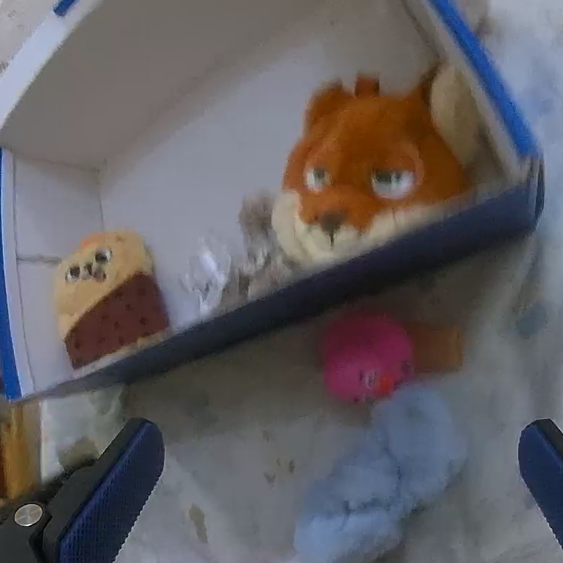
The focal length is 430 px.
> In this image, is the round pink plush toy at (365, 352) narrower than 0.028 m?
No
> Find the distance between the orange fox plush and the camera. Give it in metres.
0.186
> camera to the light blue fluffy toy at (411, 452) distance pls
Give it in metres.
0.170
